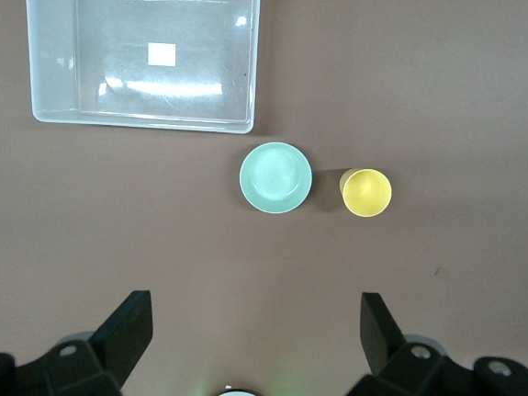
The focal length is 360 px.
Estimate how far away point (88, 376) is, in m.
0.09
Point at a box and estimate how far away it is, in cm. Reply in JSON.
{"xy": [50, 65], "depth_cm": 54.4}
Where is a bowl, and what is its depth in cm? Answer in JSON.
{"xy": [275, 178], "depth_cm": 63.4}
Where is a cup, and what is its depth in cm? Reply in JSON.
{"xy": [366, 192], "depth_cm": 60.7}
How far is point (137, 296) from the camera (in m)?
0.14
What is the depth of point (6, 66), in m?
0.59
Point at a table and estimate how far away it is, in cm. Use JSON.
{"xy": [258, 311], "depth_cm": 67.8}
